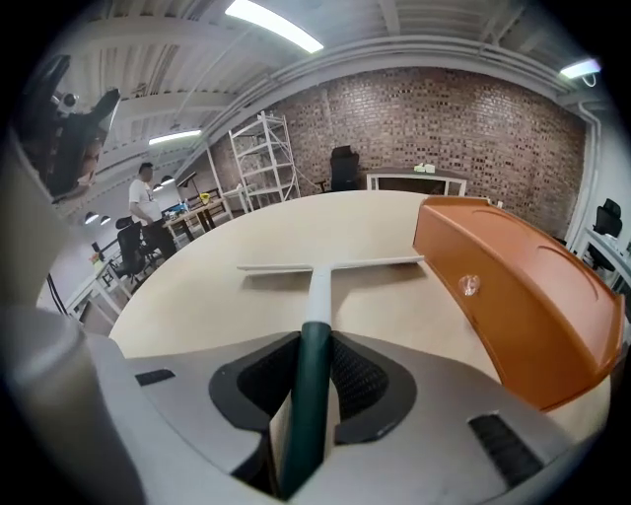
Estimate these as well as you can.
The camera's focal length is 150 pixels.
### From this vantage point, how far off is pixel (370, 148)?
201.9cm

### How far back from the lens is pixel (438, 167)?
169.9cm

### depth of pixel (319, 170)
259.2cm

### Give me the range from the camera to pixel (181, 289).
21.3cm

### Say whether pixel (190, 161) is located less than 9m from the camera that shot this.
yes

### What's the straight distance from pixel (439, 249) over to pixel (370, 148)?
259.5cm

